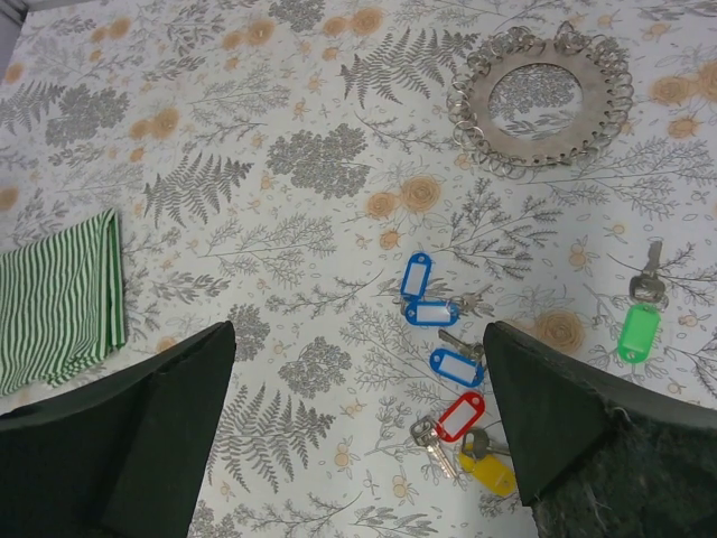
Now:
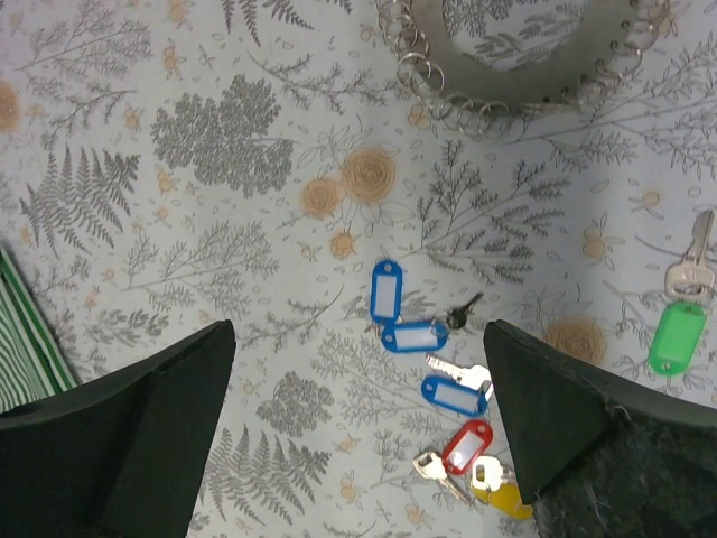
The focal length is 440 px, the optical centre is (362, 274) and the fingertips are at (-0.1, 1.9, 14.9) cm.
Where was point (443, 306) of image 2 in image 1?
[458, 292]
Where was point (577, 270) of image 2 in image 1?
[564, 274]
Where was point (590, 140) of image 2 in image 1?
[578, 188]
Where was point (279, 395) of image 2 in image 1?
[304, 357]
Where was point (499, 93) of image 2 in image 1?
[519, 152]
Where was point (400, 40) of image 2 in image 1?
[458, 116]
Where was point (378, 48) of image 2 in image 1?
[442, 119]
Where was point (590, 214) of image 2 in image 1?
[576, 235]
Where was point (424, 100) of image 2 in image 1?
[468, 152]
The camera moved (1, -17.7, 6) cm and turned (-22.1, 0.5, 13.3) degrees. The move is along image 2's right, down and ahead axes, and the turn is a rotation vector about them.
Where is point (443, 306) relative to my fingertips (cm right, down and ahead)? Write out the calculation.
Match in image 1: (458, 292)
Lens distortion: small
Without the rotation = (458, 292) rotated by (22.1, -0.5, -13.3) degrees = (442, 93)
Shift in y = 93 − 306 = -213 px
Pixels from centre = 93 − 274 = -181 px
Depth = (focal length × move down − pixels from centre × move ahead) ÷ shift = (440 × (-17.7) − (-181) × 6) ÷ (-213) = (-7788 − (-1086)) ÷ (-213) = -6702 ÷ (-213) = 31.5 cm
Right of the camera = (x − centre x) × depth ÷ focal length = (443 − 362) × 31.5 ÷ 440 = 5.8 cm
Down from the camera = (y − centre y) × depth ÷ focal length = (306 − 274) × 31.5 ÷ 440 = 2.3 cm
From the fingertips = (right, down, depth) − fingertips = (5.8, 2.3, 31.5) − (-0.1, 1.9, 14.9) = (5.9, 0.4, 16.6) cm
Is that point where the fingertips would close? no
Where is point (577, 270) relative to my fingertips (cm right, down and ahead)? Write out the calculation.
Match in image 1: (564, 274)
Lens distortion: small
Without the rotation = (564, 274) rotated by (22.1, -0.5, -13.3) degrees = (553, 44)
Shift in y = 44 − 270 = -226 px
Pixels from centre = 44 − 274 = -230 px
Depth = (focal length × move down − pixels from centre × move ahead) ÷ shift = (440 × (-17.7) − (-230) × 6) ÷ (-226) = (-7788 − (-1380)) ÷ (-226) = -6408 ÷ (-226) = 28.4 cm
Right of the camera = (x − centre x) × depth ÷ focal length = (577 − 362) × 28.4 ÷ 440 = 13.9 cm
Down from the camera = (y − centre y) × depth ÷ focal length = (270 − 274) × 28.4 ÷ 440 = -0.3 cm
From the fingertips = (right, down, depth) − fingertips = (13.9, -0.3, 28.4) − (-0.1, 1.9, 14.9) = (14.0, -2.2, 13.5) cm
Is that point where the fingertips would close? no
